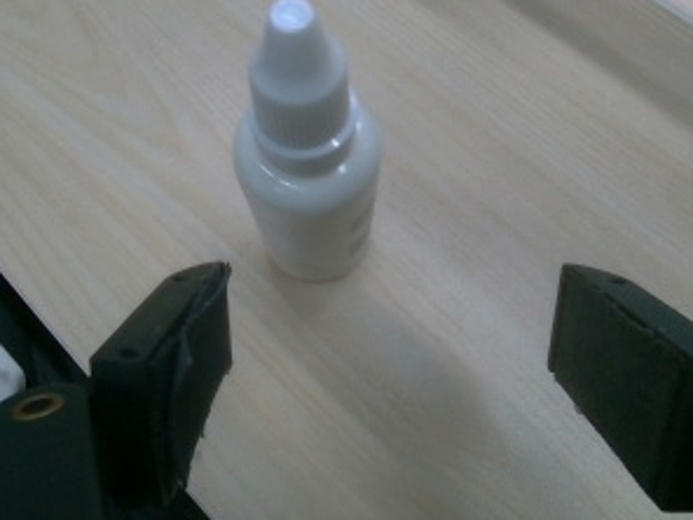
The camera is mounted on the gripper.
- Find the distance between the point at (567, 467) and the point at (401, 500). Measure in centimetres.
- Somewhere around 4.3 centimetres.
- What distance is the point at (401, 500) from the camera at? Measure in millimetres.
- The point at (401, 500) sits about 127 millimetres away.
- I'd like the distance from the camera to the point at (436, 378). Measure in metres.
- It's 0.135 metres away.
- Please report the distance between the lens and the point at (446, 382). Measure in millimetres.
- It's roughly 135 millimetres from the lens.
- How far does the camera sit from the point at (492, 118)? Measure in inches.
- The point at (492, 118) sits about 6.3 inches away.
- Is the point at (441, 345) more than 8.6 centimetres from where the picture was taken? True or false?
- True
